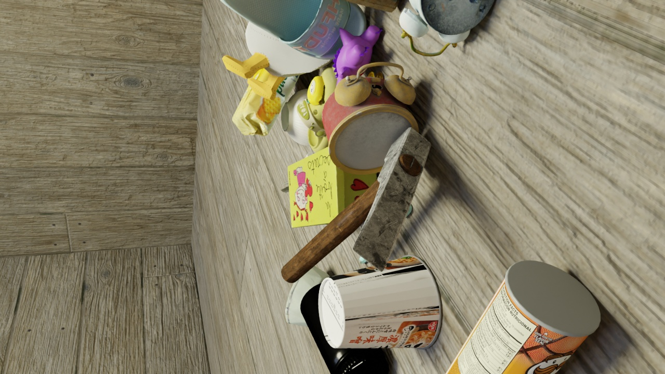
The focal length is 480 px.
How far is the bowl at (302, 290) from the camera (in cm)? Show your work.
Opposite edges: (316, 266), (290, 323)
Physical size ≈ 11.6 cm
Apparent size = √((316 − 290)² + (323 − 266)²) = 63 px
Depth = focal length × physical size ÷ apparent size = 480 × 11.6 ÷ 63 = 88.4 cm
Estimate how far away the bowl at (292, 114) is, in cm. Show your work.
Opposite edges: (302, 89), (304, 145)
Physical size ≈ 11.4 cm
Apparent size = √((304 − 302)² + (145 − 89)²) = 56 px
Depth = focal length × physical size ÷ apparent size = 480 × 11.4 ÷ 56 = 97.7 cm
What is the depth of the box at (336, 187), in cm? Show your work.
Opposite edges: (287, 178), (376, 178)
Physical size ≈ 14.9 cm
Apparent size = 376 − 287 = 89 px
Depth = focal length × physical size ÷ apparent size = 480 × 14.9 ÷ 89 = 80.4 cm
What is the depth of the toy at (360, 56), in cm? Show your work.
Opposite edges: (341, 28), (341, 79)
Physical size ≈ 7.5 cm
Apparent size = 79 − 28 = 51 px
Depth = focal length × physical size ÷ apparent size = 480 × 7.5 ÷ 51 = 70.6 cm
